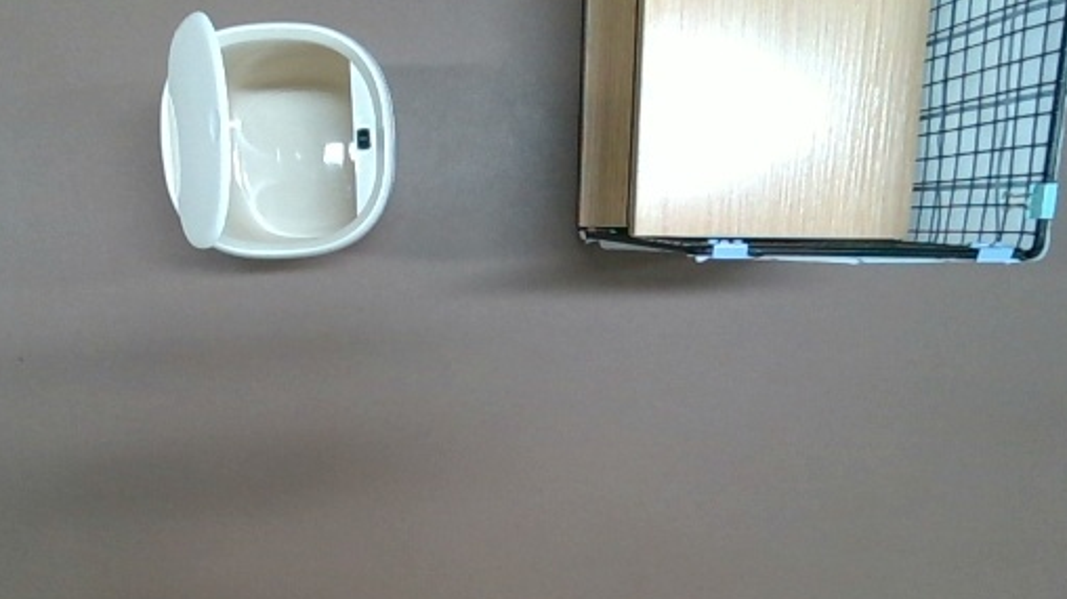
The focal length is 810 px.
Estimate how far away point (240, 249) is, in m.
0.465
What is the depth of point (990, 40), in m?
0.386
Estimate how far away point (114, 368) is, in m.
0.613
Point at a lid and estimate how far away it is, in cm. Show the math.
Pixel: (196, 110)
Opposite edges: (196, 13), (196, 244)
Apparent size = 244 - 13 = 231 px
True size ≈ 11.9 cm
Depth = focal length * true size / apparent size = 810 * 11.9 / 231 = 41.7 cm
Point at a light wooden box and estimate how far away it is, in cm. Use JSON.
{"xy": [822, 78], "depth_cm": 43.2}
